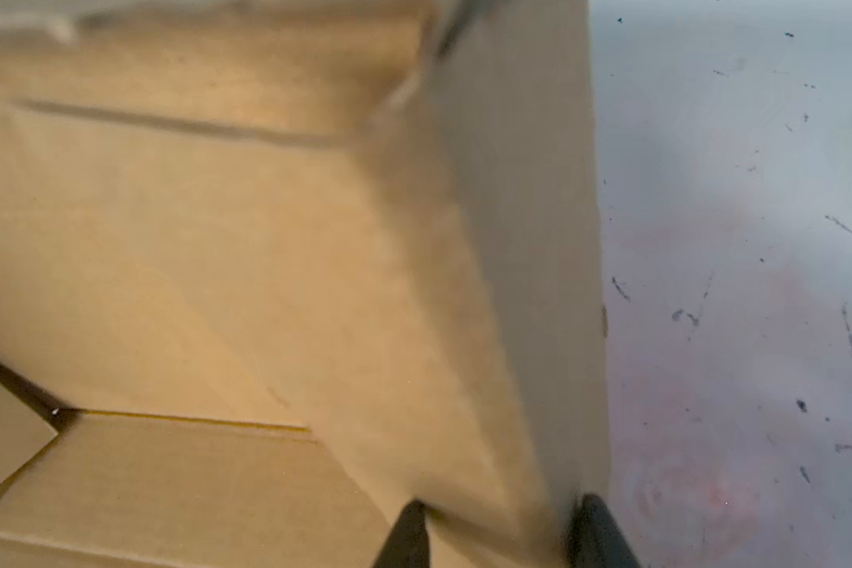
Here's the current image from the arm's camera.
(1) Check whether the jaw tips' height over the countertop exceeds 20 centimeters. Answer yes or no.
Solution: No.
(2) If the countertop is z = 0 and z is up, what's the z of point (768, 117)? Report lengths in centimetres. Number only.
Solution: 0.0
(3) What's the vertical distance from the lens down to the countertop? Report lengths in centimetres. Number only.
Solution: 20.5
